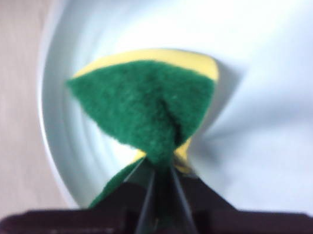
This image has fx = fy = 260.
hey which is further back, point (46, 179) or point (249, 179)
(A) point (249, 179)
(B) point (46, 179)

B

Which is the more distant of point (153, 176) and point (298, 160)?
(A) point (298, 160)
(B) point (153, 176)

A

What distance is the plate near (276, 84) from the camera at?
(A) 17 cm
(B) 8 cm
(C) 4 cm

A

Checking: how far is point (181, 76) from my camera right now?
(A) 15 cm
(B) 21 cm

A

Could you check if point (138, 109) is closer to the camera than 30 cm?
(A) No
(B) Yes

B

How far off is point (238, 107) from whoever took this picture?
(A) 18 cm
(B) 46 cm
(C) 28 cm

A

